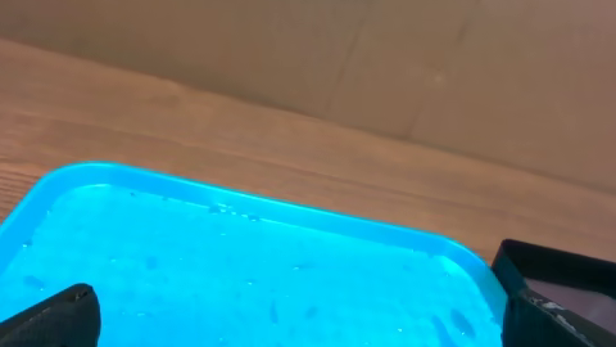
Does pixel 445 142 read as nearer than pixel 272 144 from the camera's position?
No

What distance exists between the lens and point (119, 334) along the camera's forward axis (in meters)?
0.250

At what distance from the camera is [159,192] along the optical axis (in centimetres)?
36.5

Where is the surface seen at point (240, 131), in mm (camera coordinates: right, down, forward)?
(-84, -52, 519)

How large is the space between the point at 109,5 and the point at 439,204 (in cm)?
49.3

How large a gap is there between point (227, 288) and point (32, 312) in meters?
0.238

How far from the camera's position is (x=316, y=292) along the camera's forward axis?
0.330m

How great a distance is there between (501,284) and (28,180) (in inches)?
16.67

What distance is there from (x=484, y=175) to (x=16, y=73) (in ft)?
2.127

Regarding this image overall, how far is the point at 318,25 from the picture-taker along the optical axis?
557 mm

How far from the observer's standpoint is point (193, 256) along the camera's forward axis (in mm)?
320

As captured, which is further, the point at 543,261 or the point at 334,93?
the point at 334,93

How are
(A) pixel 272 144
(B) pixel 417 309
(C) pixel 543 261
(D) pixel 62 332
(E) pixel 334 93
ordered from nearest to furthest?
(D) pixel 62 332 → (B) pixel 417 309 → (C) pixel 543 261 → (A) pixel 272 144 → (E) pixel 334 93

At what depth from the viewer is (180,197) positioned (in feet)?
1.211

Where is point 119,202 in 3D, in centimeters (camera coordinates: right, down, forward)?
(-15.6, 2.4, 34.3)

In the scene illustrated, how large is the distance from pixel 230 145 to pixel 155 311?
0.246 m

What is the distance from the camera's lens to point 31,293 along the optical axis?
25.3 centimetres

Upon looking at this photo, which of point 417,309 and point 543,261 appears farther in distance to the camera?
point 543,261

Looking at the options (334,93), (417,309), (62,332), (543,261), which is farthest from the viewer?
(334,93)

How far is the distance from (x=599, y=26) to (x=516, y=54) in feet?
0.399

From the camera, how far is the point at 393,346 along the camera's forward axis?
31.1cm

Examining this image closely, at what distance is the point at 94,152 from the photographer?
39.2cm

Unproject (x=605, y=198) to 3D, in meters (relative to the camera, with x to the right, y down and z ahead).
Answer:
(0.524, 0.044, 0.737)
